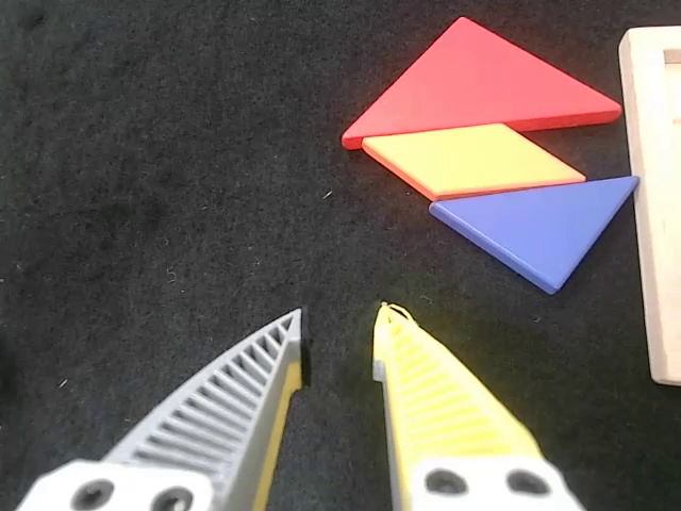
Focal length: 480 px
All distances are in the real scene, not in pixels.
The distance from point [460, 296] to point [384, 282] is 2.5 centimetres.
Point [425, 142] has a depth from the camera of 16.8 centimetres.
The distance of point [425, 142] from point [583, 489] is about 11.5 centimetres.
Measured from the camera, point [460, 296] is 15.6 centimetres away.
The real-world distance between point [638, 87] and point [513, 367] is approximately 10.5 centimetres.
In camera coordinates, point [583, 489] has a depth of 13.4 centimetres.
Along the camera's viewing axis, point [314, 116] is 18.5 centimetres out.
